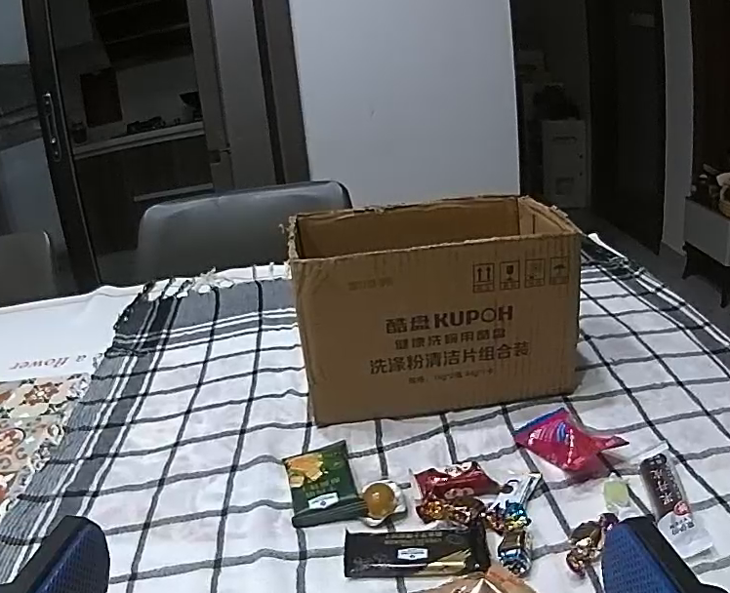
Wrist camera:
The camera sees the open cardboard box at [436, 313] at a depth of 47.1 cm.
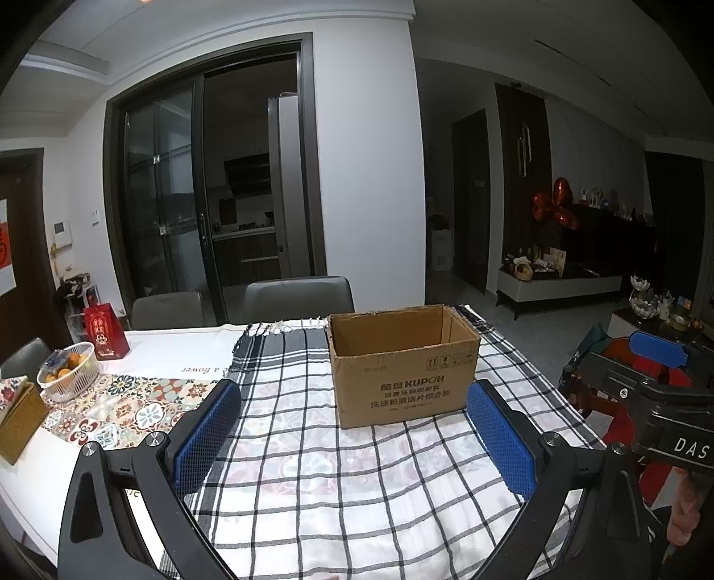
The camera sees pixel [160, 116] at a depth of 117.8 cm.
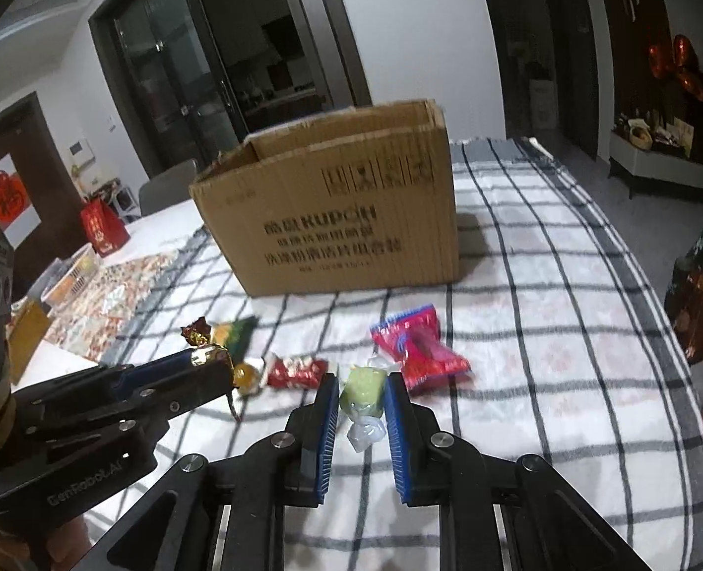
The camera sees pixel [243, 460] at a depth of 6.7 cm.
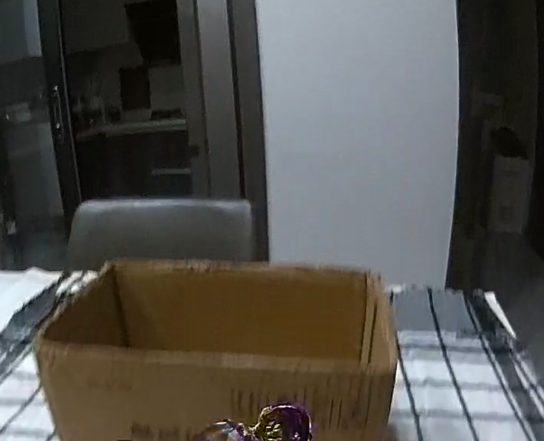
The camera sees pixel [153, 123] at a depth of 350.6 cm.
